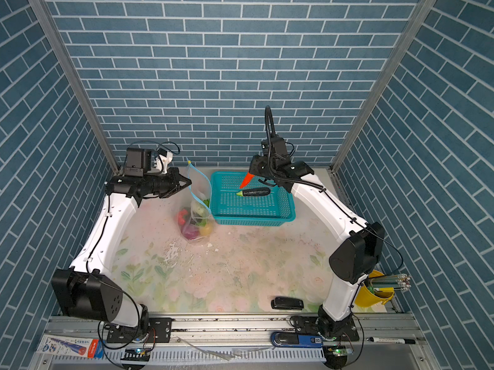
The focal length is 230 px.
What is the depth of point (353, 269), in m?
0.49
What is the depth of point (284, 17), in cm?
74.8
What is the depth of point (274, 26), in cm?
76.8
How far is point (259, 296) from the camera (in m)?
0.82
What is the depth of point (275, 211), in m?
1.06
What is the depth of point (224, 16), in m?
0.74
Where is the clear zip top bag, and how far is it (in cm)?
(198, 224), 83.8 cm
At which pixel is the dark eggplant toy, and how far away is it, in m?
(246, 193), 1.084 m
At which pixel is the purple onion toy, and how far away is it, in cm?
(190, 231), 91.8 cm
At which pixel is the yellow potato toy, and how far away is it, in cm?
(207, 229), 91.2 cm
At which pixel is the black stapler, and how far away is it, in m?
(280, 303), 0.773 m
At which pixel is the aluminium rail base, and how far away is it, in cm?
(60, 331), 75.8 cm
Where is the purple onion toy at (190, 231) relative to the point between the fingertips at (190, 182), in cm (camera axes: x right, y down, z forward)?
-1.8, 19.5, 15.4
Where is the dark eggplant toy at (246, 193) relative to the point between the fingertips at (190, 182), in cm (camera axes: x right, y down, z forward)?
22.8, 4.6, 32.0
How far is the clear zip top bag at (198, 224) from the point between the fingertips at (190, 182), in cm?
17.0
